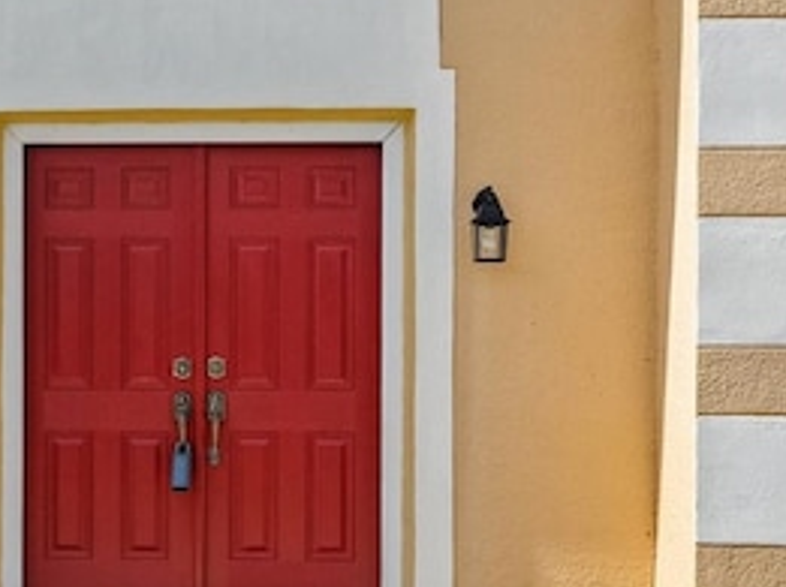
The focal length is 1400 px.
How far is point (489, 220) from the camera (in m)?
6.070
